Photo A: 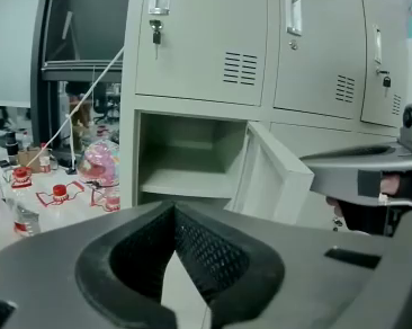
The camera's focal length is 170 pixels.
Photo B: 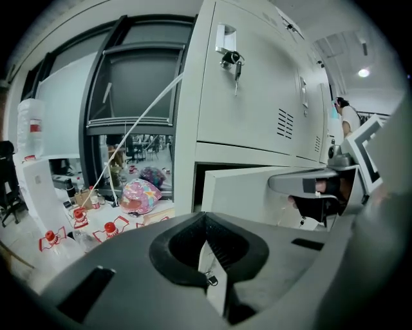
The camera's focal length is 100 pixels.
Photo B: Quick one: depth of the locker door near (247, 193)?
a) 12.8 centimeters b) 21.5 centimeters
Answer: a
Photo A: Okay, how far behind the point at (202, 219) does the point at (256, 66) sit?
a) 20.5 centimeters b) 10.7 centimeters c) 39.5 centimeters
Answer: a
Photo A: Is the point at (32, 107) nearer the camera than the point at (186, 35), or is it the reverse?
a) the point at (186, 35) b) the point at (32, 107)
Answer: a
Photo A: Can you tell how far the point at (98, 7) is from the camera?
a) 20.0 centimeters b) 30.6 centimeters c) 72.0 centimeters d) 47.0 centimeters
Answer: c
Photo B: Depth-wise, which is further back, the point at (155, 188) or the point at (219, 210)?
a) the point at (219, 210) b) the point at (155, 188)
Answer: b
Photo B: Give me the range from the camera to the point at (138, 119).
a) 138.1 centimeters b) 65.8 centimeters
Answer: b
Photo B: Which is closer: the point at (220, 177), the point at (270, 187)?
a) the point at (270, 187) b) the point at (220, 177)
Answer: b
